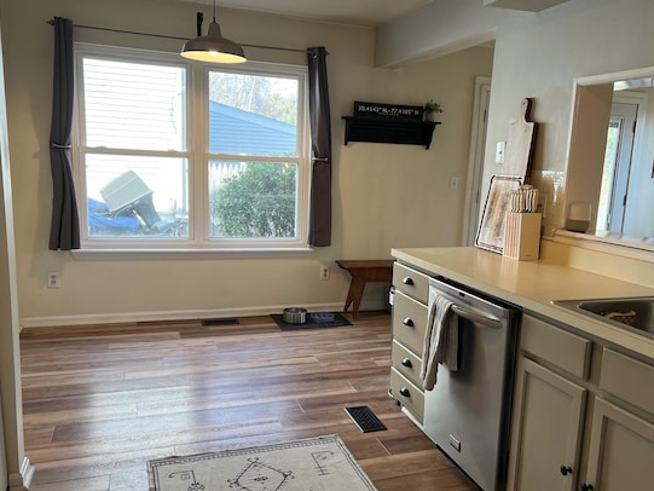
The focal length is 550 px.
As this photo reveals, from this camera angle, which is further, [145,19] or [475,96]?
[475,96]

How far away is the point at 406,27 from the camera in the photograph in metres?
4.16

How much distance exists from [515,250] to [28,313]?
3559 mm

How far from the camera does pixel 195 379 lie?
3313 mm

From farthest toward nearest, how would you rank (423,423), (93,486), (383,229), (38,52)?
(383,229) → (38,52) → (423,423) → (93,486)

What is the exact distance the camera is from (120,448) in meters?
2.52

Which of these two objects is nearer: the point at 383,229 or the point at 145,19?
the point at 145,19

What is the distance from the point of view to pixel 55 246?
407cm

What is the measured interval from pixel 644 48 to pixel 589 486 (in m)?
1.66

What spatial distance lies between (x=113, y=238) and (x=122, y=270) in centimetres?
25

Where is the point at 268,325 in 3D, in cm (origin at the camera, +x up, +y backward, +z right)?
(-65, -443, -46)

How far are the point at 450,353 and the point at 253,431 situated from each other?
107cm

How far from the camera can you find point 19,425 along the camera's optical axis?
2.20 metres

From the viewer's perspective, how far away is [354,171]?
4.77 meters

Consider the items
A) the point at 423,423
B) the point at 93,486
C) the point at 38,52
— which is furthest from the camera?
the point at 38,52

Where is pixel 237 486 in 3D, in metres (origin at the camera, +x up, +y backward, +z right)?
(-0.97, -2.21, -0.36)

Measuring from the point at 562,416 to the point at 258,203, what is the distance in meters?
3.30

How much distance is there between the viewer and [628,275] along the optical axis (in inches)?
86.7

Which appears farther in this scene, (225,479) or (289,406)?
(289,406)

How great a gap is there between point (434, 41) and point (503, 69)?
90cm

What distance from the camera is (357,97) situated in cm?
468

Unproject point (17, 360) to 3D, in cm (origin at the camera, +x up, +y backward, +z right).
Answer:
(-45, -219, -120)

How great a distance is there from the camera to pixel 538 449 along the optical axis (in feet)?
6.17
